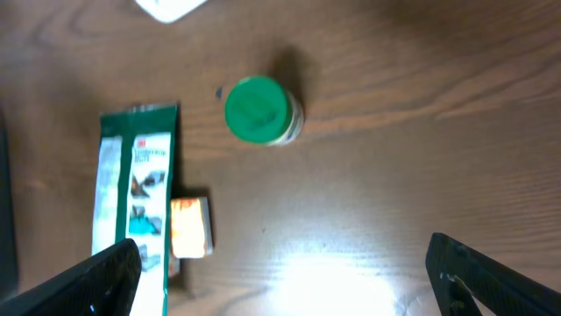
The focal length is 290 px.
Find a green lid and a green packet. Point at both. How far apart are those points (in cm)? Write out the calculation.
Green lid: at (258, 111), depth ≈ 27.6 cm
Green packet: at (135, 168), depth ≈ 38.8 cm
Gap across the image ≈ 18.6 cm
Depth gap = 38.8 - 27.6 = 11.2 cm
Total distance = sqrt(gap across the image^2 + depth gap^2) = sqrt(18.6^2 + 11.2^2) = 21.7 cm
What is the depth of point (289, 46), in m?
0.352
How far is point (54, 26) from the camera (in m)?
0.467
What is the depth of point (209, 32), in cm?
38.4
